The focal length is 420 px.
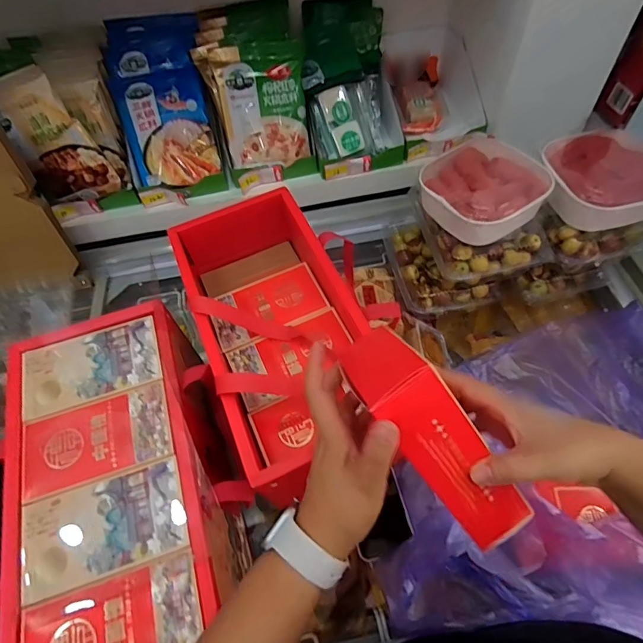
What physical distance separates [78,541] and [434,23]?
3.599ft

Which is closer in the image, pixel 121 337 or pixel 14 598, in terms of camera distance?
pixel 14 598

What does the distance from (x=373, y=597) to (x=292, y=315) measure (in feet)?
1.43

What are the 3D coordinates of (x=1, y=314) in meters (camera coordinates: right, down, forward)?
(-0.567, -0.012, 0.753)

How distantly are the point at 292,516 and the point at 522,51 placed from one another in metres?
0.81

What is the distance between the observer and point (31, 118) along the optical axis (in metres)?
0.70

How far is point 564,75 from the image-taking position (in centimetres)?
76.9

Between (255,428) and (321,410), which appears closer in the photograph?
(321,410)

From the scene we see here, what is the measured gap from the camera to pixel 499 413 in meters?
0.33

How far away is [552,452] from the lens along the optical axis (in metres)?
0.31

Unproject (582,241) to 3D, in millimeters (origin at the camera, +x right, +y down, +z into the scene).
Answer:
(402, -124, 653)

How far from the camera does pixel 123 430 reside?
1.566 ft

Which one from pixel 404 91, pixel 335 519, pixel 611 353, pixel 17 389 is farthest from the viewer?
pixel 404 91

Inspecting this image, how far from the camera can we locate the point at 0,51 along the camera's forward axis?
786 mm

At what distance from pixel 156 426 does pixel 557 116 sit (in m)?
0.90

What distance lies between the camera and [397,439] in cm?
27.4

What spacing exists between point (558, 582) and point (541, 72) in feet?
2.67

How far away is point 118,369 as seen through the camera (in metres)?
0.52

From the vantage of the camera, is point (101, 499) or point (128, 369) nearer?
point (101, 499)

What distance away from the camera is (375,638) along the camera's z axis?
0.59 metres

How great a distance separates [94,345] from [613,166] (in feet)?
2.54

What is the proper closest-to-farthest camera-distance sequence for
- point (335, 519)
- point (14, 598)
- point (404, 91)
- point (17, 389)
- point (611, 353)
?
point (335, 519) < point (14, 598) < point (17, 389) < point (611, 353) < point (404, 91)

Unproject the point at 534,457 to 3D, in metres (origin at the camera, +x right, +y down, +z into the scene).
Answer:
(0.150, 0.096, 0.299)
